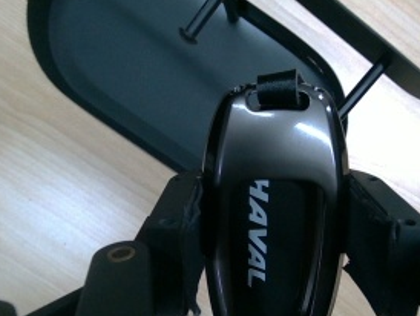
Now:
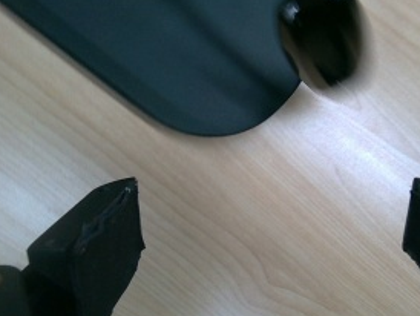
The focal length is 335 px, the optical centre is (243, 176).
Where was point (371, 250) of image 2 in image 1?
hidden
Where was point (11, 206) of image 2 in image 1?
hidden
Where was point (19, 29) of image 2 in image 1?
[95, 122]
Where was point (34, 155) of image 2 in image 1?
[115, 223]
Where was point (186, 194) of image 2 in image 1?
hidden
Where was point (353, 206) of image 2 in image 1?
hidden
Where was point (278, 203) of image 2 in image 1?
hidden
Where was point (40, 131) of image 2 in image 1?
[119, 203]
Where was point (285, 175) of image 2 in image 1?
hidden
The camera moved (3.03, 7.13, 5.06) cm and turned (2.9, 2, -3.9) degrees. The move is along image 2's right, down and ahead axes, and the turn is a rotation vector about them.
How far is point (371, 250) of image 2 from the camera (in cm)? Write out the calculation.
Same point in image 1: hidden, so can't triangulate
Depth ≈ 28.2 cm
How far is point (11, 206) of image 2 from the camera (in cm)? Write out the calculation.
Same point in image 1: hidden, so can't triangulate
Depth ≈ 27.6 cm
